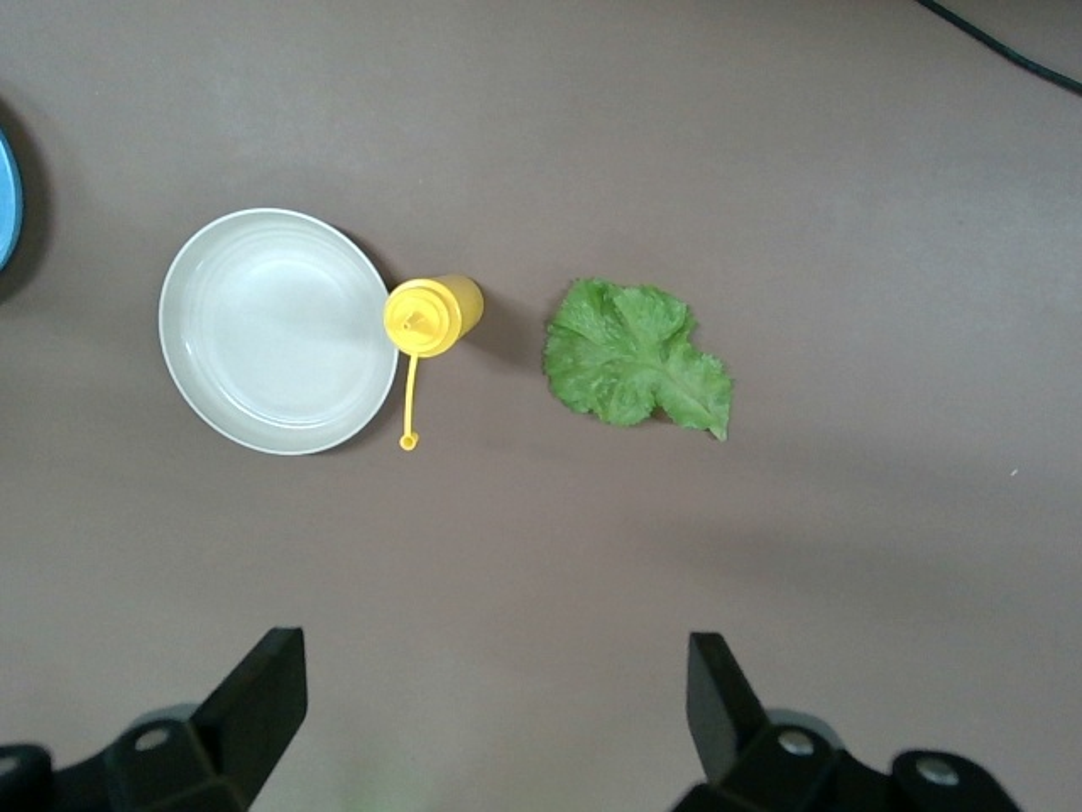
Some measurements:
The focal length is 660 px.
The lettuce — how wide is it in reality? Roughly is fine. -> 15 cm
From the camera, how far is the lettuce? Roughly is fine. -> 52 cm
